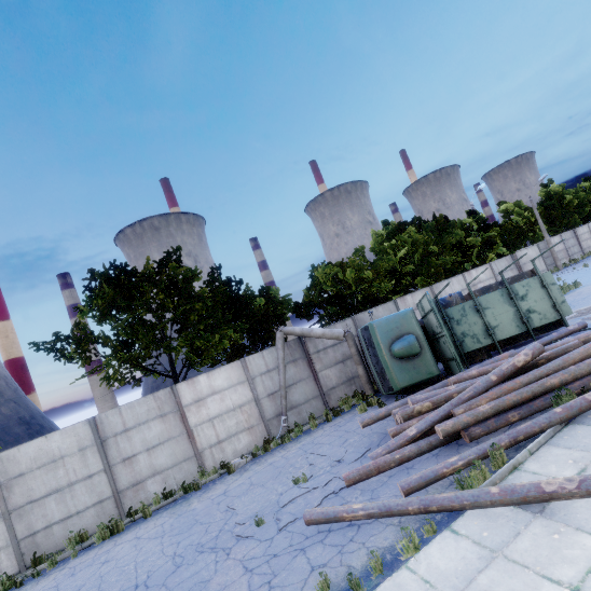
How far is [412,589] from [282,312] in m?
19.6

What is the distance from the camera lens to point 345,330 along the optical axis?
1678cm

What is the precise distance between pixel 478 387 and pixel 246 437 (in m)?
9.40

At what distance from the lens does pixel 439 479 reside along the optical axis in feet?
22.6

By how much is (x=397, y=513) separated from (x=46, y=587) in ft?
32.1

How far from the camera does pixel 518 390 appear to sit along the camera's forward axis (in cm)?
831

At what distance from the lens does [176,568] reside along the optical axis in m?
7.69

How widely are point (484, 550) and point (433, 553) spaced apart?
775 mm

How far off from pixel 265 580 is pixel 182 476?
8117 mm

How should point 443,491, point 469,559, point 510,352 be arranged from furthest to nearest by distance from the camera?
point 510,352, point 443,491, point 469,559

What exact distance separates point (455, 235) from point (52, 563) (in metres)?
27.2

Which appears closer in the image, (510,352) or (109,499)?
(510,352)

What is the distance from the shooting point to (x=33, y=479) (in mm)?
11629

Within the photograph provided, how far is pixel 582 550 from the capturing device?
4.26 meters

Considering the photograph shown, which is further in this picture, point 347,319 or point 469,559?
point 347,319

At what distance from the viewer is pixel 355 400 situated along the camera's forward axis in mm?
15424

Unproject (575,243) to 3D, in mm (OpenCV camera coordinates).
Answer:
(34186, -6259, 40689)

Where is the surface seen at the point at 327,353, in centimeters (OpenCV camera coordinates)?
(155, 278, 1619)

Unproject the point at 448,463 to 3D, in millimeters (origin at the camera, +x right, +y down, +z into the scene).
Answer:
(3223, 3542, 6999)

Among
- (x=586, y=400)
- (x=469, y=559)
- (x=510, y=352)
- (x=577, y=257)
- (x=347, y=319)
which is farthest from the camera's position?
(x=577, y=257)

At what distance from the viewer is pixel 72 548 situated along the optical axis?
10843 millimetres

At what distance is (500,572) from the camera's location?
443cm

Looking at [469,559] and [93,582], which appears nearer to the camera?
[469,559]
